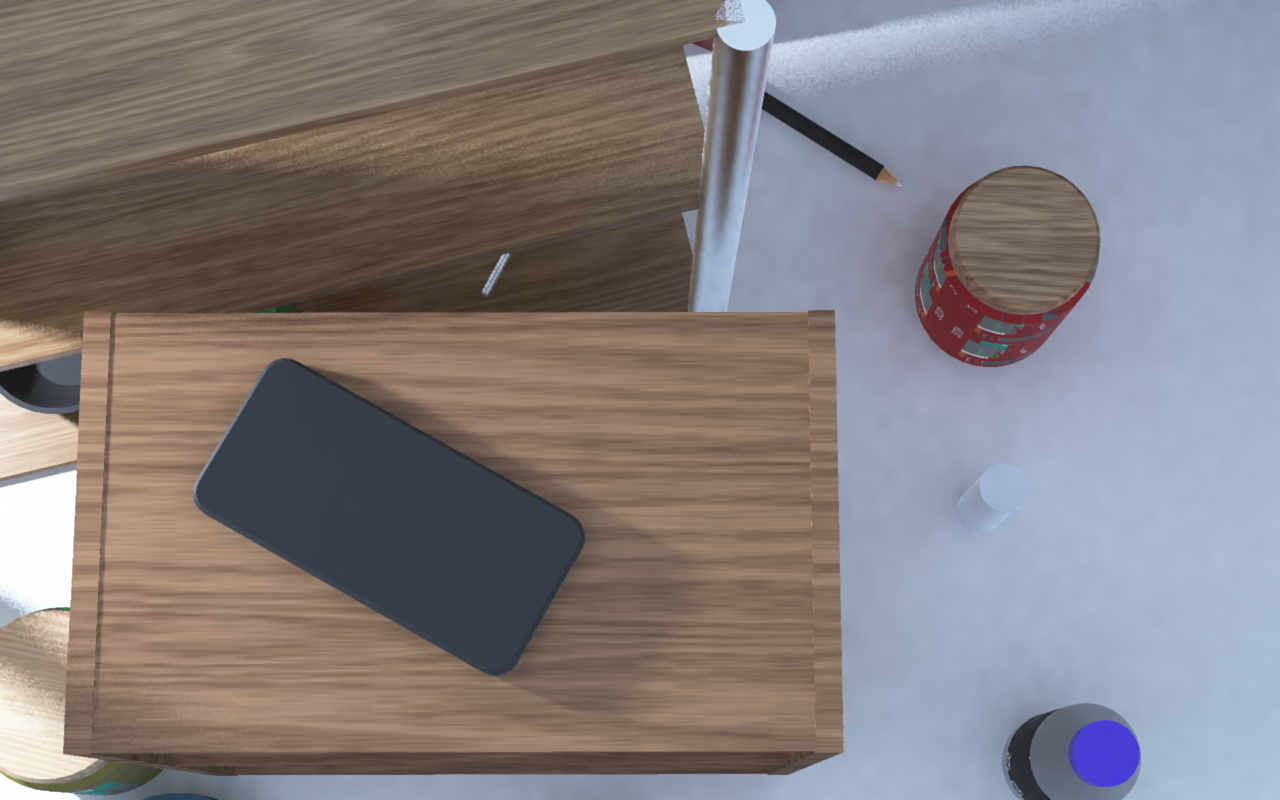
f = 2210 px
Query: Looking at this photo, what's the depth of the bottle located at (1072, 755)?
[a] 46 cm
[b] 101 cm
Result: b
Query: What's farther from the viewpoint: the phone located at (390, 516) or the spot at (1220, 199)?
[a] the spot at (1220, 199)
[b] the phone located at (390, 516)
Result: a
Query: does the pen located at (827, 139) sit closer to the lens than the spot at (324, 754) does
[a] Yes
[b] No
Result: b
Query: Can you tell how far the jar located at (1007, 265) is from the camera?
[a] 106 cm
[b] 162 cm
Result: a
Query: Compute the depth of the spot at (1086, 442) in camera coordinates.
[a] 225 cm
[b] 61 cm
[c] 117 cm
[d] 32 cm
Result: c
